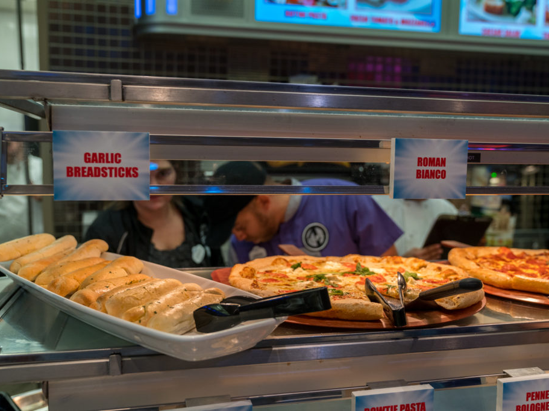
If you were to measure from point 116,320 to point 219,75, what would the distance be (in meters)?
2.87

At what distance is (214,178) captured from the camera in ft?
3.24

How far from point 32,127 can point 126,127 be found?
2.72m

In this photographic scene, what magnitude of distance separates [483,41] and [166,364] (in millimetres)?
3268

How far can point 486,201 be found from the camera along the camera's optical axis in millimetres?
3746

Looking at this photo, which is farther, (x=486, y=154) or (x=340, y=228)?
(x=340, y=228)

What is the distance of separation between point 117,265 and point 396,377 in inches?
29.3

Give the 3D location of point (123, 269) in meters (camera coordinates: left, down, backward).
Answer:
(0.39, 0.16, -1.19)

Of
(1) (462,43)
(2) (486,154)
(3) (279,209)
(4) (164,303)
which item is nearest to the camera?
(4) (164,303)

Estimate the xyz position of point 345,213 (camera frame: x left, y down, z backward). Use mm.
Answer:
(-450, 53, -2903)

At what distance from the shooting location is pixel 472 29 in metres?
3.25

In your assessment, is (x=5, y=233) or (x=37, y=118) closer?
(x=37, y=118)

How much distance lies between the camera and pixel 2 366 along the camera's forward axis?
87 cm

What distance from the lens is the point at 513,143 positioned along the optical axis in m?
1.08

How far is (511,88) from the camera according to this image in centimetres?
392

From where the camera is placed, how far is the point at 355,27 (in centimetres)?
312

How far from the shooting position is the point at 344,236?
2.90 metres

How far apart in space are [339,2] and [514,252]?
6.72 feet

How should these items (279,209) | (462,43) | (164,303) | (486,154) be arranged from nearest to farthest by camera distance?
(164,303) → (486,154) → (279,209) → (462,43)

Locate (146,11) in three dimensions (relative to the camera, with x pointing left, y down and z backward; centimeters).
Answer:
(83, -127, -302)

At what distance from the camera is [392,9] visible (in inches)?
124

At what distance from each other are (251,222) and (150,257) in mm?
692

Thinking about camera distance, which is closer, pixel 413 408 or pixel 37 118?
pixel 413 408
